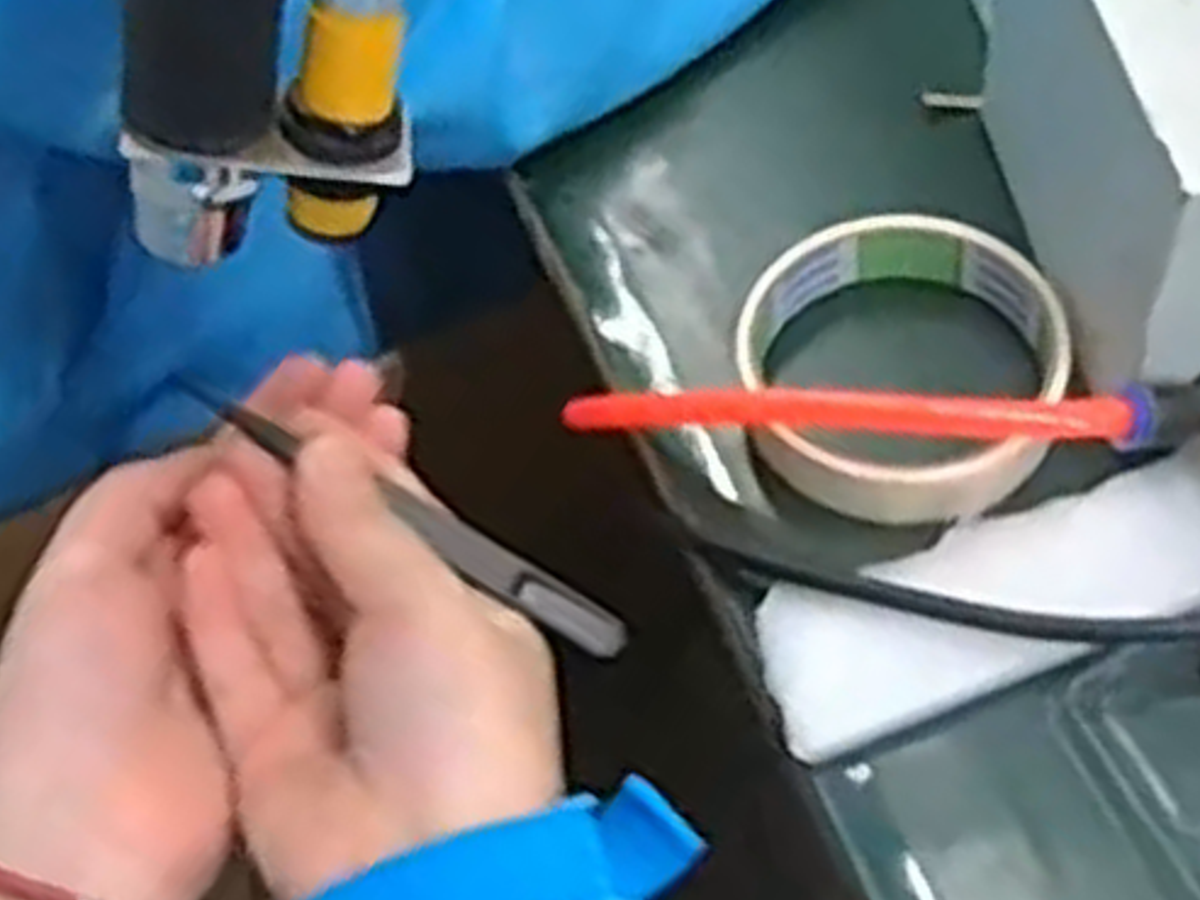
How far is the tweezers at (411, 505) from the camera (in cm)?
39.2
